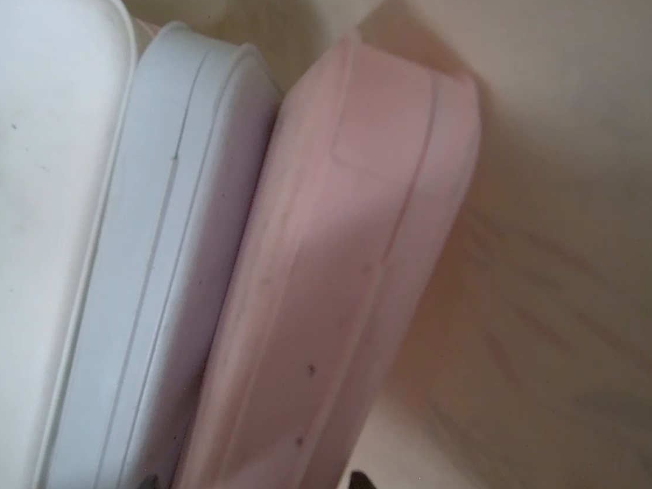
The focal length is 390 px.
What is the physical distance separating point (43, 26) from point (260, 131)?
0.05m

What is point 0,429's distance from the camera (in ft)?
0.28

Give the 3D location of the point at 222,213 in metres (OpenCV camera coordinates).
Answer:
(-0.024, -0.007, 0.088)

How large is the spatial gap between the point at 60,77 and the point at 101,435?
8.0cm

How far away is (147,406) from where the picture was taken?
85mm

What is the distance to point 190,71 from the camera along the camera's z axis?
0.08 m

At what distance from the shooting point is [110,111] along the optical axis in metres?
0.08

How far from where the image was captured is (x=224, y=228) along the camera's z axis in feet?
0.29

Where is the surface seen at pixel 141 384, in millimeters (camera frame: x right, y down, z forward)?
(-43, 31, 85)

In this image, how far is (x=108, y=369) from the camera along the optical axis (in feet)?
0.28

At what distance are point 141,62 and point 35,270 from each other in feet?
0.17

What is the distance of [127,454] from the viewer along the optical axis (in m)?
0.09

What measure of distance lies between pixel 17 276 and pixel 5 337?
0.62 inches

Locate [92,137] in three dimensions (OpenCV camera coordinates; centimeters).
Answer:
(-5.3, -2.3, 8.0)

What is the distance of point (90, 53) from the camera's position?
79 millimetres

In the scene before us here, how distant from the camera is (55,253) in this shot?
82mm

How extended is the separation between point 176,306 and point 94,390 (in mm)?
30

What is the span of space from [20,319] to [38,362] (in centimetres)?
1.1
